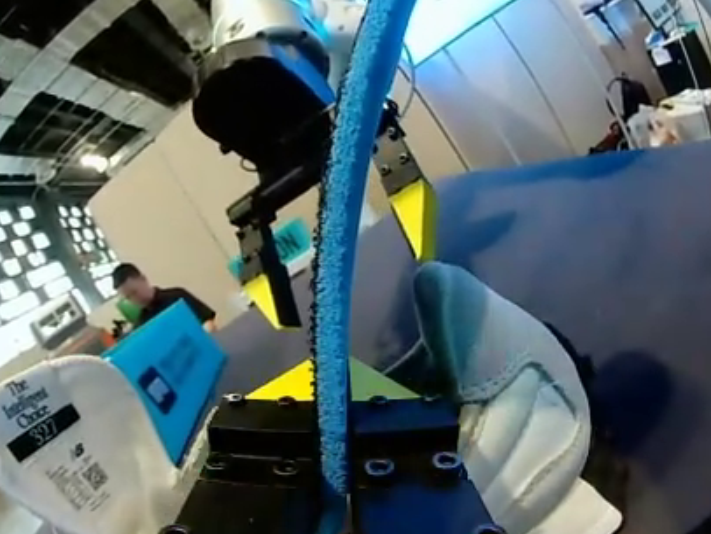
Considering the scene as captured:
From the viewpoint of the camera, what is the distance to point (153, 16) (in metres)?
4.318

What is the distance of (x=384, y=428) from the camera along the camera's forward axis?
0.253 feet

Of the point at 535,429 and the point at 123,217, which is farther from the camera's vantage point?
the point at 123,217

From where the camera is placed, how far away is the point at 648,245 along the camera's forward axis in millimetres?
211

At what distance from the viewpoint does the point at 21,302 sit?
200.86 inches

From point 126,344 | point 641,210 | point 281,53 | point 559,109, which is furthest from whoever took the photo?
point 559,109

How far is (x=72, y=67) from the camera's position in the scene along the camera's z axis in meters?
4.115

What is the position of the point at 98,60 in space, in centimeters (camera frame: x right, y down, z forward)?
(-432.8, -334.3, 438.8)

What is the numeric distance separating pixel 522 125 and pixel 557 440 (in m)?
2.489

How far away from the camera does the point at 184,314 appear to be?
61.5cm

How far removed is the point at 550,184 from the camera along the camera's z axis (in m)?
0.435

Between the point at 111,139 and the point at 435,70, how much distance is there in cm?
670.6

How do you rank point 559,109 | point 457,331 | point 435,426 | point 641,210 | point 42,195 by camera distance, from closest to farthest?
1. point 435,426
2. point 457,331
3. point 641,210
4. point 559,109
5. point 42,195

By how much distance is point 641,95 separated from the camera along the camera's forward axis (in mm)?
1714

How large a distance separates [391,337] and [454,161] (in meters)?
1.996

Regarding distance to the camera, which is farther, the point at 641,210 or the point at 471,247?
the point at 471,247

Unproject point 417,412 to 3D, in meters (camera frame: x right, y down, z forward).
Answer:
(0.015, 0.035, 0.083)

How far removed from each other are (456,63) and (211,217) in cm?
187.8

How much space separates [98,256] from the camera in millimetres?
6200

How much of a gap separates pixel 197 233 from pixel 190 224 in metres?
0.077

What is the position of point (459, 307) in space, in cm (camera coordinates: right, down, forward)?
(3.0, 1.2, 10.5)

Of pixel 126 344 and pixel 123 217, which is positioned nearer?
pixel 126 344

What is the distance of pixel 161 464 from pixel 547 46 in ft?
9.225
